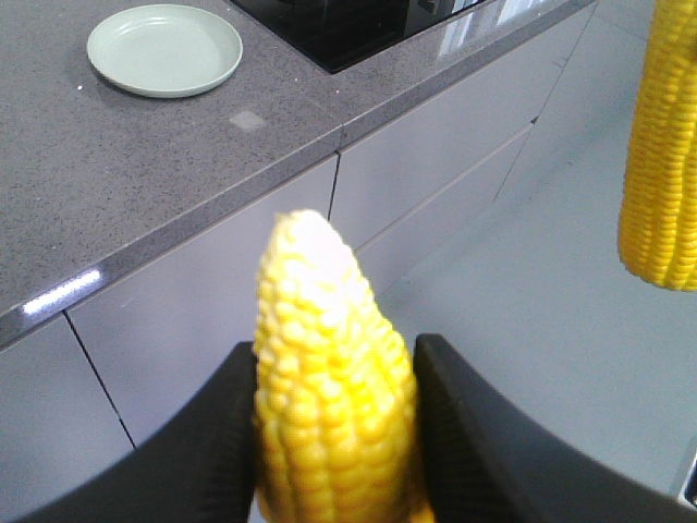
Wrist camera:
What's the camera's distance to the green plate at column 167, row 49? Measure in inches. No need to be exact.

30 in.

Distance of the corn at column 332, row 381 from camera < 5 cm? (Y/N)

N.

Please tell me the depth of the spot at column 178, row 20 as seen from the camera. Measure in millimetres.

804 mm.

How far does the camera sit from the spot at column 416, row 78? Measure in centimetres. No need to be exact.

81 cm.

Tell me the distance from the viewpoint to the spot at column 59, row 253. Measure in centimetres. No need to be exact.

56 cm.

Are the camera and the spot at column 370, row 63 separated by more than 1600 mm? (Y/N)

N.

